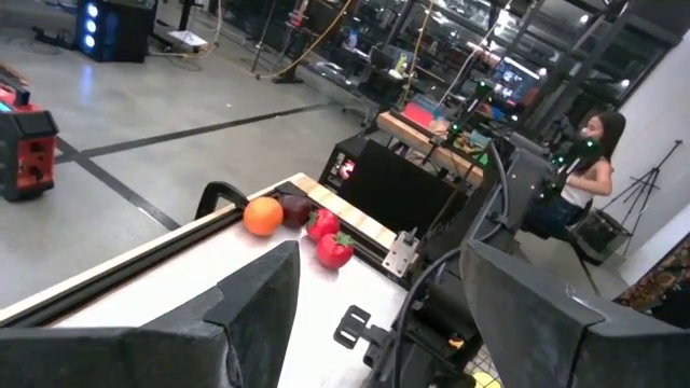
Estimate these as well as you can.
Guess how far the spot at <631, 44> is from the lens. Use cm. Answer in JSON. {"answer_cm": 365}
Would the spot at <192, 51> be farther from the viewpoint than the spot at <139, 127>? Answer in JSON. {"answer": true}
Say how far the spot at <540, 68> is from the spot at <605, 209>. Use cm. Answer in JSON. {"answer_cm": 178}
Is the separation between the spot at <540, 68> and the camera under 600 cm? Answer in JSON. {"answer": true}
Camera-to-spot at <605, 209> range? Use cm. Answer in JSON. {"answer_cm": 398}
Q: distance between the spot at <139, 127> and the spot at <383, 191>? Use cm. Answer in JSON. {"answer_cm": 171}
